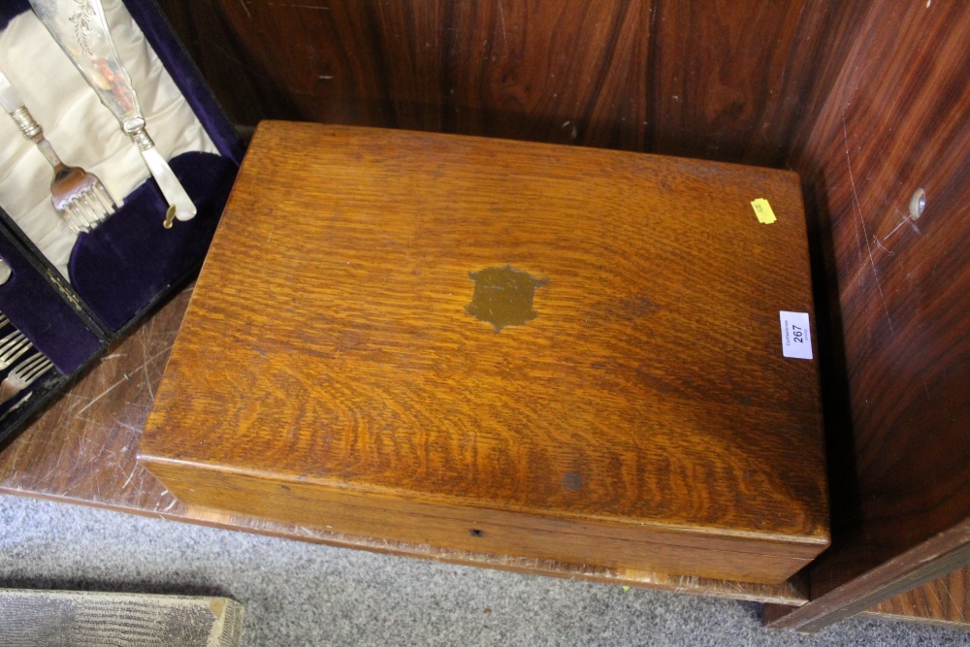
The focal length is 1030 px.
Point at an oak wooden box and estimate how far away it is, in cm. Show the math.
Position in the image: (523, 404)
Edge pixels: (188, 316), (814, 394)
Span in the image = √((814 − 188)² + (394 − 316)²) = 631 px
Actual span ≈ 45.0 cm
Depth = focal length × actual span ÷ span in the image = 1030 × 45.0 ÷ 631 = 73.5 cm
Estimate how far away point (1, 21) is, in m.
0.716
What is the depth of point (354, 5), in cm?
82.3
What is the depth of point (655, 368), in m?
0.724
